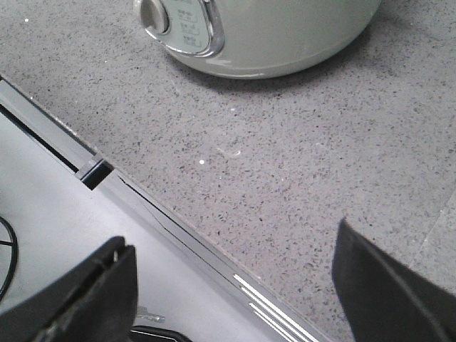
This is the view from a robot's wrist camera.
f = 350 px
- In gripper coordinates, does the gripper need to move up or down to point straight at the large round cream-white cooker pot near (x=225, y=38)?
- up
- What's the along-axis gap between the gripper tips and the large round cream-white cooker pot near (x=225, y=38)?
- 21.1 cm
